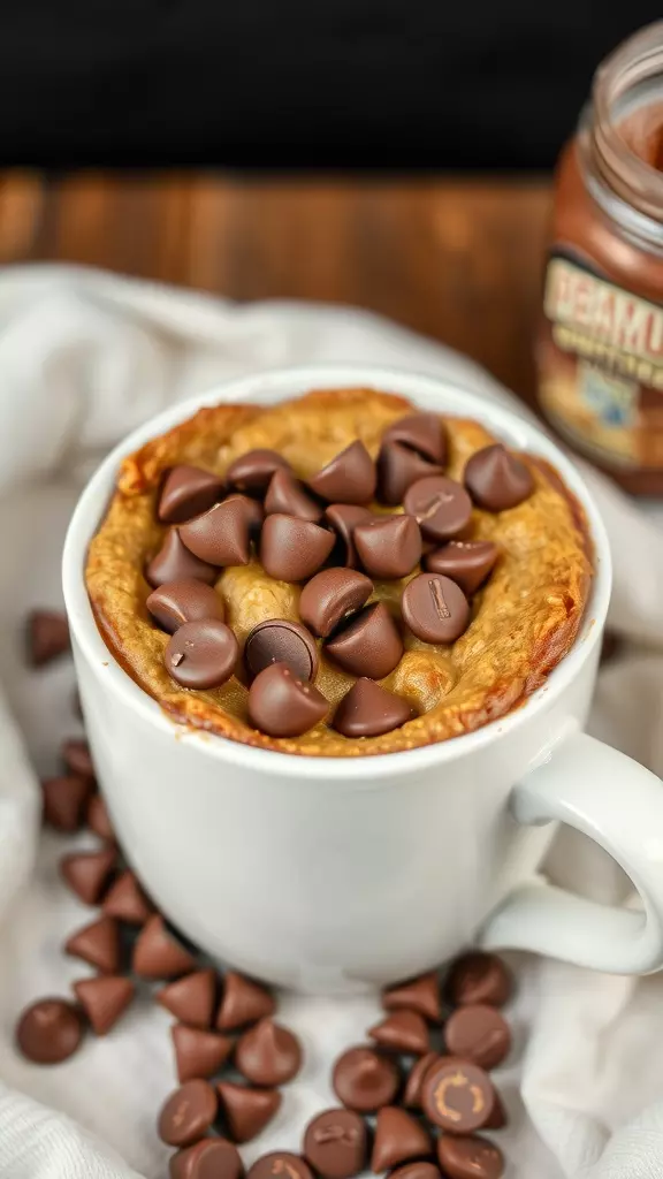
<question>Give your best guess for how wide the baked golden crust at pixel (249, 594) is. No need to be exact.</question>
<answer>8 cm</answer>
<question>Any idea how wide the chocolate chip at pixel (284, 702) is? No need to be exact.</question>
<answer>1 cm</answer>
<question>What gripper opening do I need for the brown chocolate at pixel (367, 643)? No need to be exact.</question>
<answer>1 cm</answer>
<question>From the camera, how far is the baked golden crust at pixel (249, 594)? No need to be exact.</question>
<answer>34 cm</answer>
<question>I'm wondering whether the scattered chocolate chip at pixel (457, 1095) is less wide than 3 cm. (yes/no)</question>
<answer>yes</answer>
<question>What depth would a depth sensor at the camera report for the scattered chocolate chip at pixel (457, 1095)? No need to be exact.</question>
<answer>35 cm</answer>
